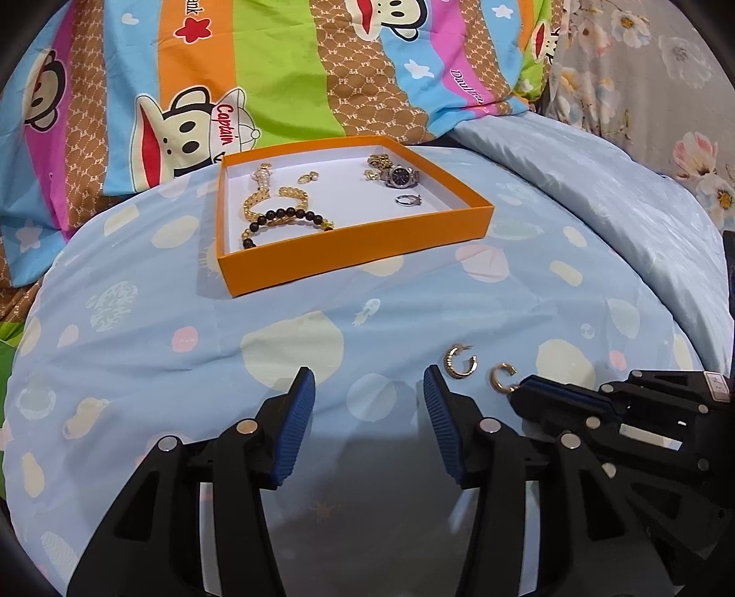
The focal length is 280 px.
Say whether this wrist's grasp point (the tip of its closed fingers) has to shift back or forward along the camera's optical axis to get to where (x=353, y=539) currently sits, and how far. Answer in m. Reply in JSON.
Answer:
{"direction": "back", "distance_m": 0.046}

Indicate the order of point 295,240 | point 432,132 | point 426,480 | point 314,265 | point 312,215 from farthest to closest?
1. point 432,132
2. point 312,215
3. point 314,265
4. point 295,240
5. point 426,480

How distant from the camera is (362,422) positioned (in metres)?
0.121

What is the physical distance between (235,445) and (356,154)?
34.6 cm

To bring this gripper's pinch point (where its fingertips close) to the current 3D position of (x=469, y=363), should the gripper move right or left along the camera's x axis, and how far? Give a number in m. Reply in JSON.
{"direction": "right", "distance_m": 0.055}

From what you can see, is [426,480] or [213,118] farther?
[213,118]

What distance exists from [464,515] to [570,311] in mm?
161

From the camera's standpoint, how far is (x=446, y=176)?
25.0 centimetres

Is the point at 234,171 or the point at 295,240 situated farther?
the point at 234,171

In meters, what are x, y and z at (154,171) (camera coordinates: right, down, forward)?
(-0.325, -0.193, 0.306)

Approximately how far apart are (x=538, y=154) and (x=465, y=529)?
1.570 feet

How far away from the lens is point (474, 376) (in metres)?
0.138

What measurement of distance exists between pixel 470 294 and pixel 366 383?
93 millimetres

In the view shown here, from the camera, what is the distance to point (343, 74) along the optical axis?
1.227 feet

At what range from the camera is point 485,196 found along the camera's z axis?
0.285m

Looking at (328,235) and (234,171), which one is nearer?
(328,235)

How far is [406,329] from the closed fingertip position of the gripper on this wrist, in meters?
0.038

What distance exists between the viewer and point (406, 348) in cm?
14.8

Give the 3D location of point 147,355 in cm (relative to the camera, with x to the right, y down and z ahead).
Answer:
(-13.4, 3.4, 13.1)

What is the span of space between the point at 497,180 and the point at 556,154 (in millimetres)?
202

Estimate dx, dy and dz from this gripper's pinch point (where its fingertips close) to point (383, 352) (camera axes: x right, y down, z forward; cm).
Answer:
(0.8, -0.6, 1.5)

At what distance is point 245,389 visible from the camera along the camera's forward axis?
0.127 m

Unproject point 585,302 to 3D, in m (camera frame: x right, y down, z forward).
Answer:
(0.177, 0.003, 0.180)

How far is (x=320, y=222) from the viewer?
21.3 cm

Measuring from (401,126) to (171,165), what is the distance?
0.370 meters

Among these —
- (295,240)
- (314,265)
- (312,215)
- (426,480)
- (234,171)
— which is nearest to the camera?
(426,480)

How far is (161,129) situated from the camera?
27.3 centimetres
